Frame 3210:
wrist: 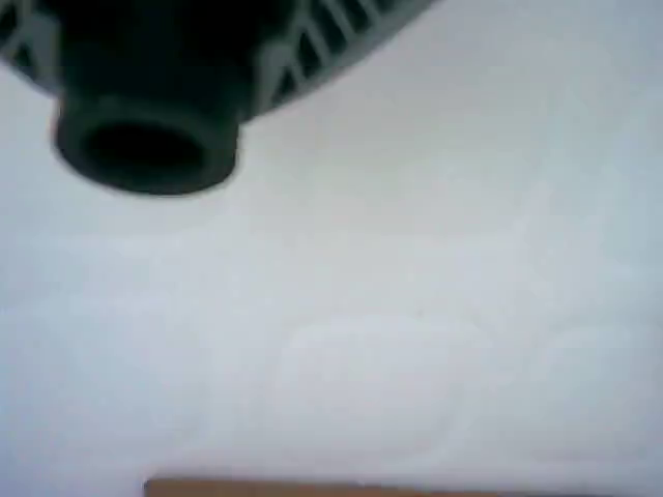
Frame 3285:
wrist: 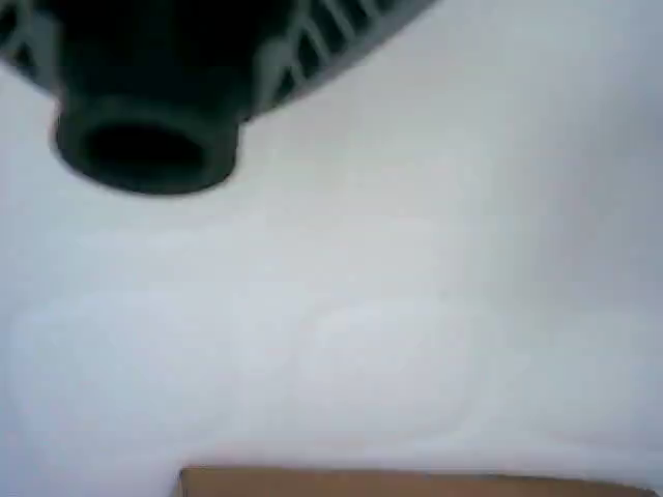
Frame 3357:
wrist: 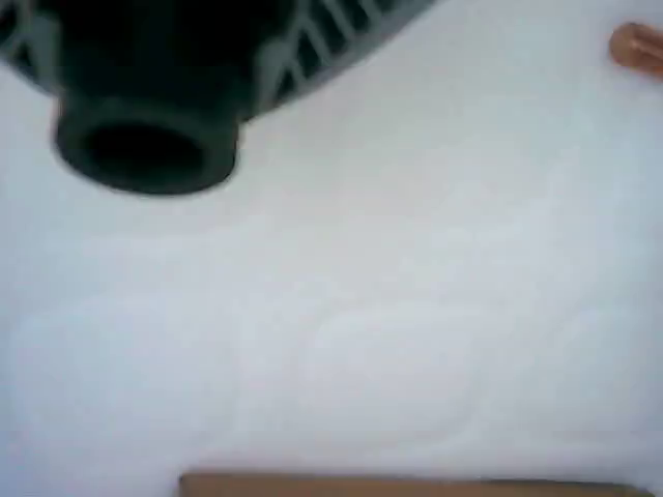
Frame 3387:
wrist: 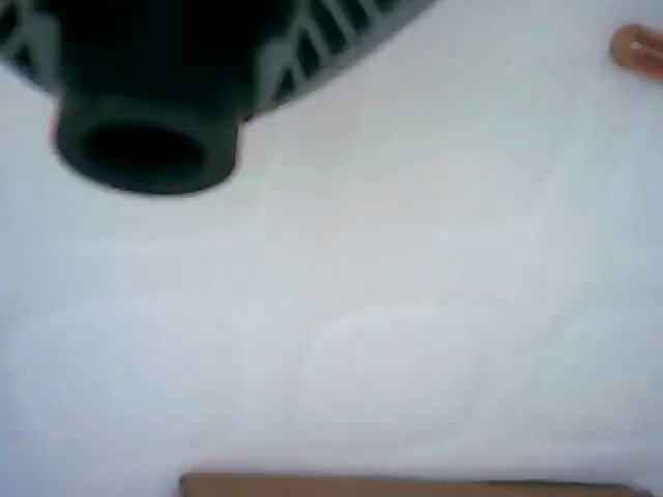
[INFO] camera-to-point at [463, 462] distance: 16 centimeters
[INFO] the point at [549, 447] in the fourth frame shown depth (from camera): 15 centimeters
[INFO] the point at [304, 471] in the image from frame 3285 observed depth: 18 centimeters
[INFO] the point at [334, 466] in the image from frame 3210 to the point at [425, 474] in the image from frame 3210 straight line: 3 centimeters
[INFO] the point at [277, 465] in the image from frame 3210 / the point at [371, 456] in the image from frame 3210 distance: 3 centimeters
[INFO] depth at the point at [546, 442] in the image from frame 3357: 16 centimeters
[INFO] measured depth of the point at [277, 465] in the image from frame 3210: 17 centimeters
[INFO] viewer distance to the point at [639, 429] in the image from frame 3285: 16 centimeters
